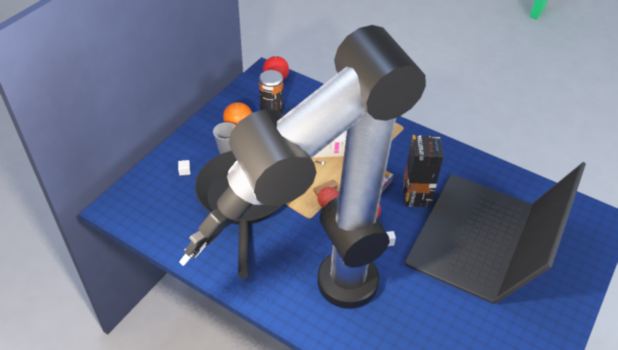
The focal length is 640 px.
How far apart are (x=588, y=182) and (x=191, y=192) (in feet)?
5.71

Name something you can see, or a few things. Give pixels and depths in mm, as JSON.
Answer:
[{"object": "can", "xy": [271, 90], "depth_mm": 1753}, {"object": "box", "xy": [422, 170], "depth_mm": 1515}, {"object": "block", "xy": [184, 168], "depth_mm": 1649}, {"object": "laptop", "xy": [492, 236], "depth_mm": 1537}]

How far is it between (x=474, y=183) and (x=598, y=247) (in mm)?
330

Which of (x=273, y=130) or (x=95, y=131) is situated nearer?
(x=273, y=130)

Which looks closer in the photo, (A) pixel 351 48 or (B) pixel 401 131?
(A) pixel 351 48

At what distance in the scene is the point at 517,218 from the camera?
1578 mm

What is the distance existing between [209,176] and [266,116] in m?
0.67

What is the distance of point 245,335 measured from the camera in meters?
2.10

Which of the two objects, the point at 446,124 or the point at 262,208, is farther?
the point at 446,124

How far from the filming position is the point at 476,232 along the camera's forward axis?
1.54 metres

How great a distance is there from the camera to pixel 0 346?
6.755ft

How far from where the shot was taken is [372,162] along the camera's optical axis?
1110 mm

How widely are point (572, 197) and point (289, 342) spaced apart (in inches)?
26.93

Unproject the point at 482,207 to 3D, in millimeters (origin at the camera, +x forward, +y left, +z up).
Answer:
(1600, -434, -81)

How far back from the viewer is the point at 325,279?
4.652 ft

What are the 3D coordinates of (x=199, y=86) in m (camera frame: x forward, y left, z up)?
(1.947, 0.334, 0.270)

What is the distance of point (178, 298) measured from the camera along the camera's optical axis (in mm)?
2194

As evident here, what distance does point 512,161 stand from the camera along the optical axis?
267.6 cm
